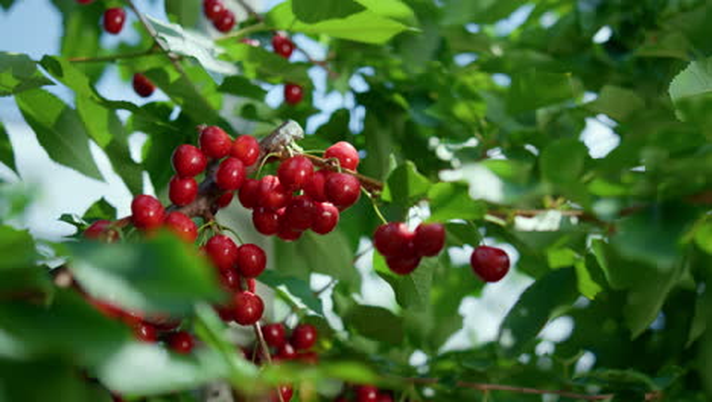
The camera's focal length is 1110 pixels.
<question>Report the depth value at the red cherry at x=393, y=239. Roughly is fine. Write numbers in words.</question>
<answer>Fifty-five centimetres</answer>
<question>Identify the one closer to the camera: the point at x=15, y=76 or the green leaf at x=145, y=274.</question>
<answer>The green leaf at x=145, y=274</answer>
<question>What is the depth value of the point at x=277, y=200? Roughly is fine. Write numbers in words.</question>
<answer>Fifty-eight centimetres</answer>
